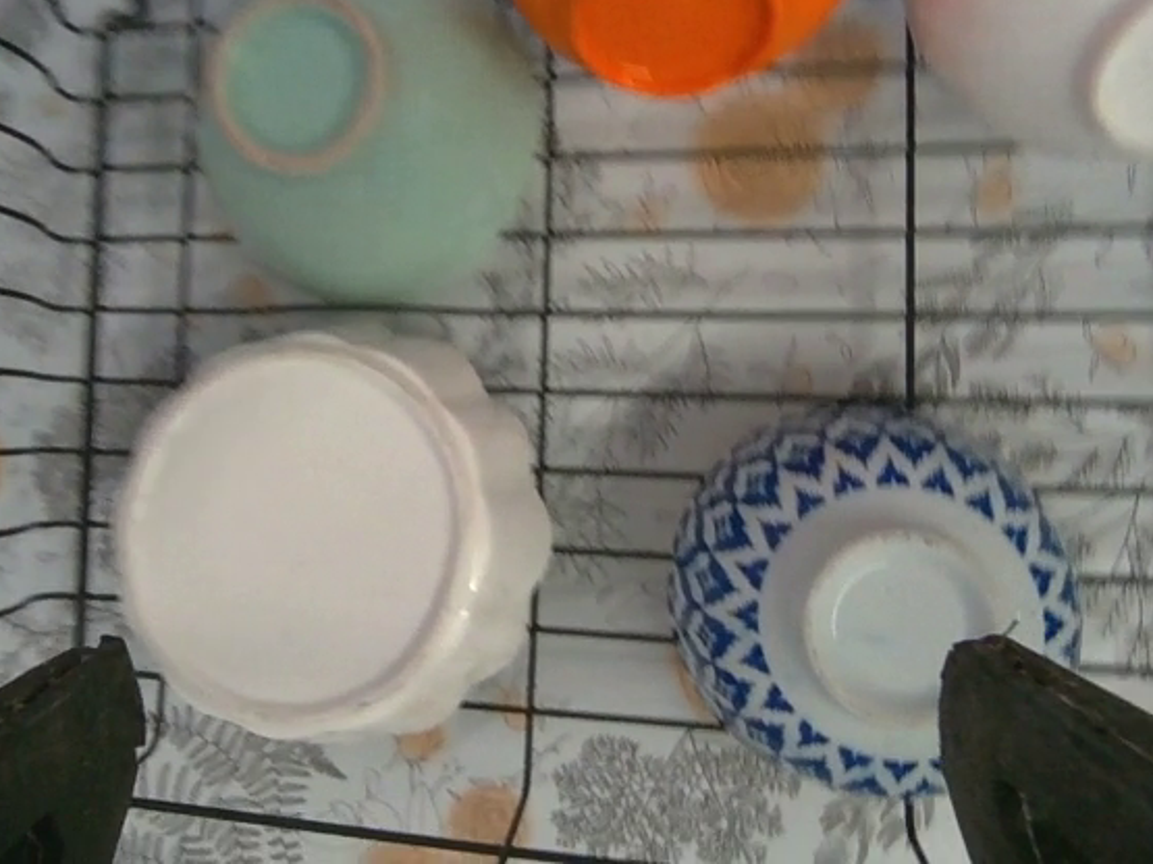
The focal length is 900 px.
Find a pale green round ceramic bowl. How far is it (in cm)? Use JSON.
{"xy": [368, 84], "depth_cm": 25.1}
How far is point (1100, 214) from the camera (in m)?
0.291
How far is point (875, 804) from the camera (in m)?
0.295
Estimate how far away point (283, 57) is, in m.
0.256
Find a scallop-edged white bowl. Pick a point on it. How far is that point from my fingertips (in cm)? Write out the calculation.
Where the fingertips would meet: pixel (534, 688), depth ≈ 9.5 cm
Scallop-edged white bowl: pixel (333, 520), depth ≈ 26.3 cm
Ahead = object depth - fingertip depth = 26.3 - 9.5 = 16.8 cm
Right of the fingertips ≈ -5.5 cm
Down from the fingertips ≈ 1.1 cm
Straight-line distance = √(ahead² + right² + down²) = √(16.8² + (-5.5)² + 1.1²) = 17.7 cm
